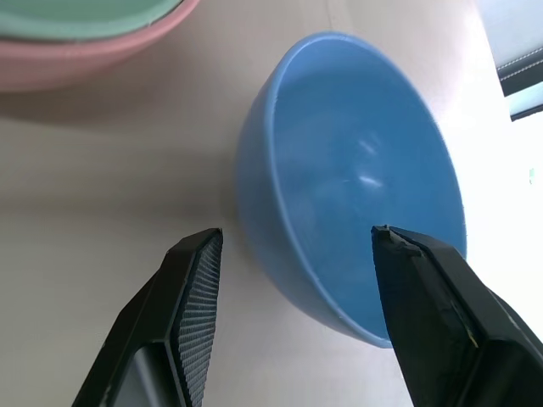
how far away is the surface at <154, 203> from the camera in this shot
Its depth is about 131 millimetres.

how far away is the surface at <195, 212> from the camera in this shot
Its depth is about 139 millimetres.

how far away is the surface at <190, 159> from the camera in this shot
Its depth is about 145 millimetres.

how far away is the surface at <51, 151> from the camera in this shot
Its depth is about 112 millimetres.

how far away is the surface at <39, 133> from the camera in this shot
Its depth is about 110 millimetres.

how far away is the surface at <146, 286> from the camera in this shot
Its depth is about 69 millimetres.

